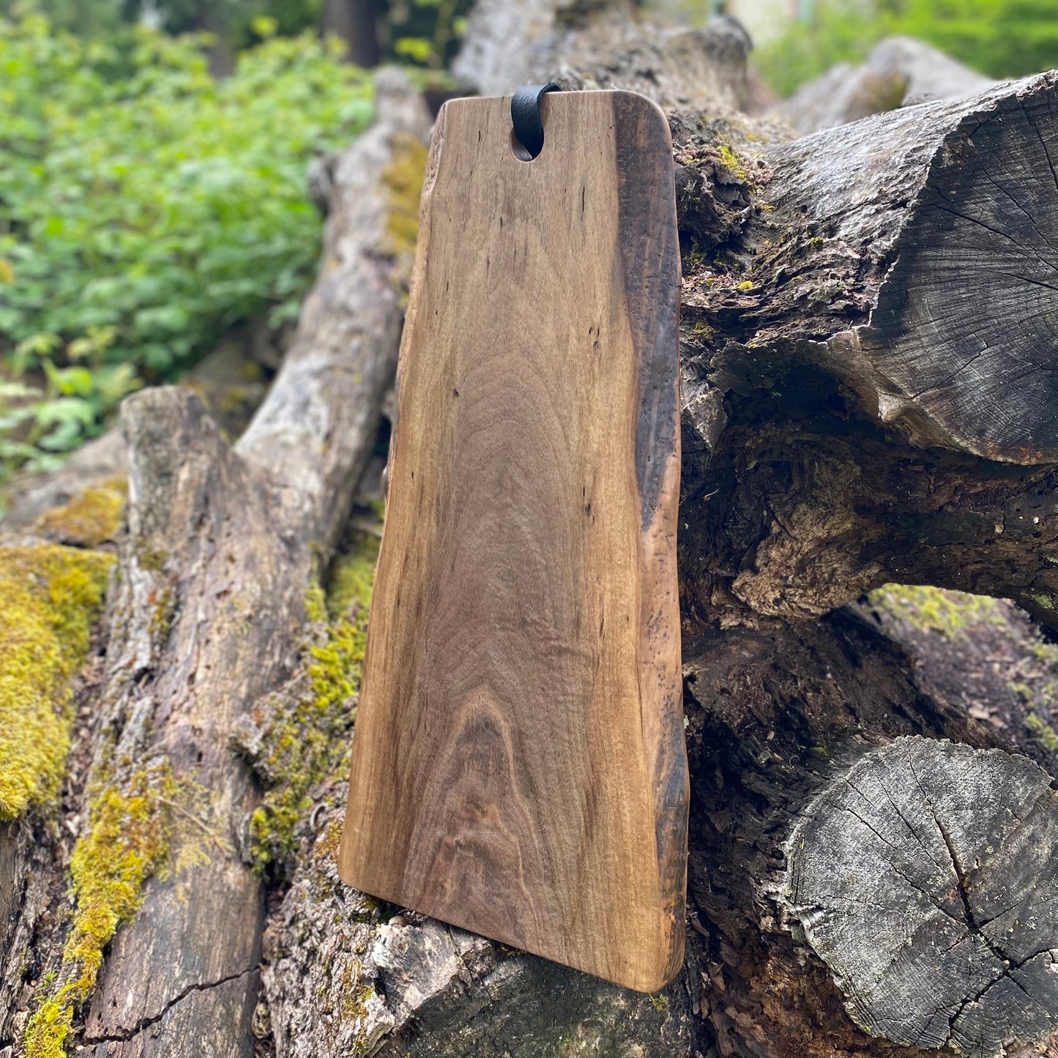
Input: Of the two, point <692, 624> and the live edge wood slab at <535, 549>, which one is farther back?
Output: Point <692, 624>
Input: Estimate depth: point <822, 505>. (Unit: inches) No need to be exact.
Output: About 30 inches
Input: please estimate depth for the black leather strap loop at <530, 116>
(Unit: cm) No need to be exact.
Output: About 67 centimetres
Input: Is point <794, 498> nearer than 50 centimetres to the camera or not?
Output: No
